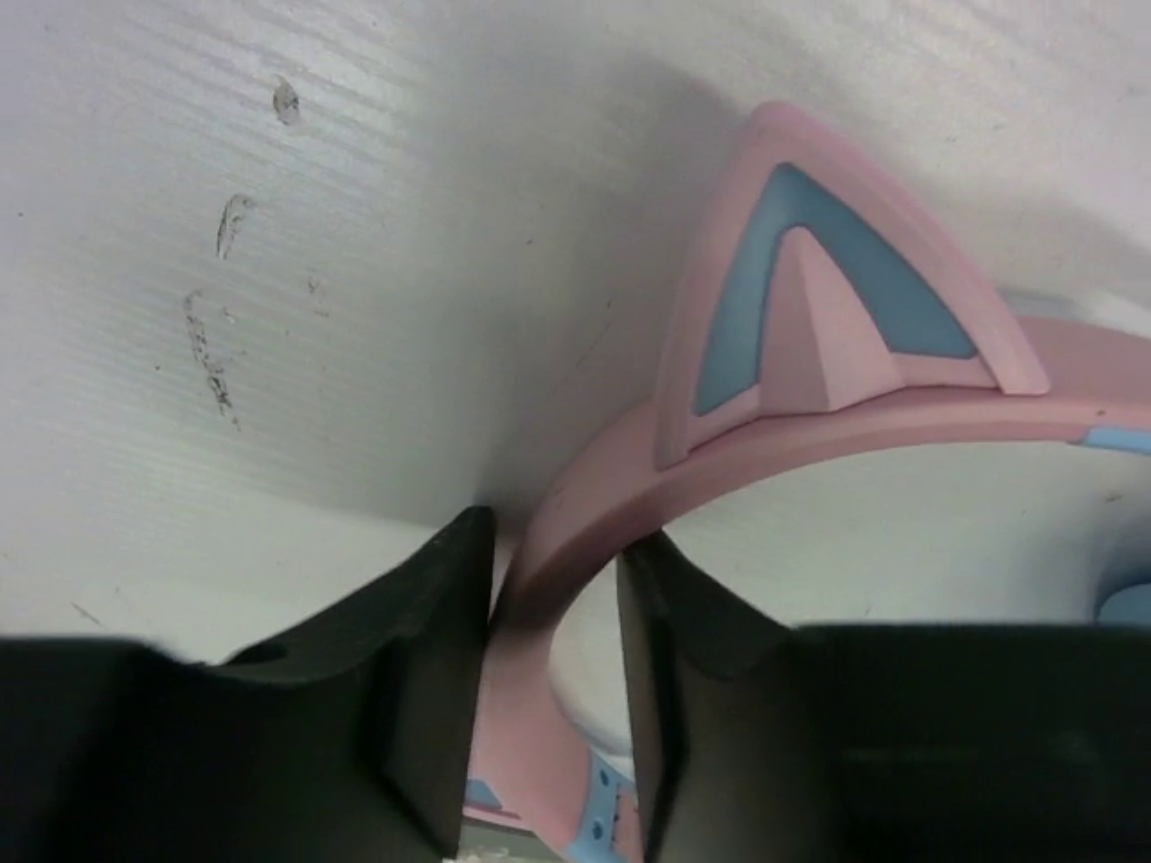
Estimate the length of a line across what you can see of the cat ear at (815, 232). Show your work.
Real size ≈ 3.9 cm
Opposite edges: (791, 107), (849, 405)
Size in the image = √((849 - 791)² + (405 - 107)²) = 304 px
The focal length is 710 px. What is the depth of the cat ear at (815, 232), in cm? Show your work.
Depth = focal length · real size / size in the image = 710 · 3.9 / 304 = 9.1 cm
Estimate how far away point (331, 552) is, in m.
0.154
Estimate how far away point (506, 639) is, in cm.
13.3
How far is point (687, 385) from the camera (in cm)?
10.0
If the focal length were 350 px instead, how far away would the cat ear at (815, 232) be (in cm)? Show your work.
Depth = focal length · real size / size in the image = 350 · 3.9 / 304 = 4.5 cm
